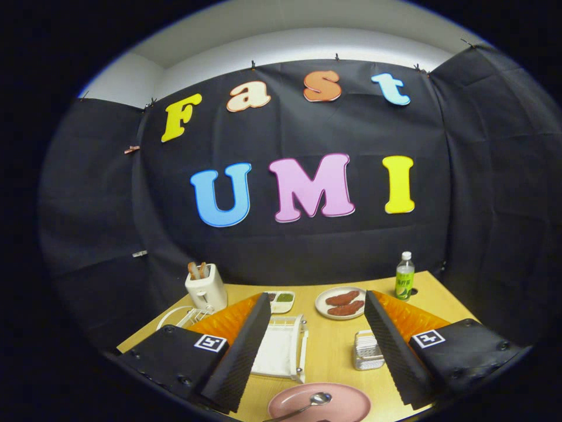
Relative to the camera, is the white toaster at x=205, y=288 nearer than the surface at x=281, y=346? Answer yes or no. no
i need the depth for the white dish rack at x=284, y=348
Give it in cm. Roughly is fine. about 39cm
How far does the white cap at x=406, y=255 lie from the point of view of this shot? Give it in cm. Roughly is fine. about 47cm
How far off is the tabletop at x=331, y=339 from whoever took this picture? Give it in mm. about 405mm
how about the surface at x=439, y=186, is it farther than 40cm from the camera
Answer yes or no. yes
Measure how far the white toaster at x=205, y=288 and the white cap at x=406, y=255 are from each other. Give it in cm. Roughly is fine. about 66cm
